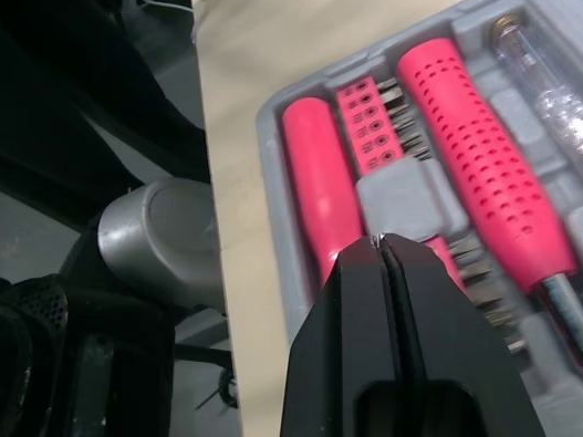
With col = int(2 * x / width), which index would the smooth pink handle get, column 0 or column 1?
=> column 1
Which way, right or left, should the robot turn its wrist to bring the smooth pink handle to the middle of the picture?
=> right
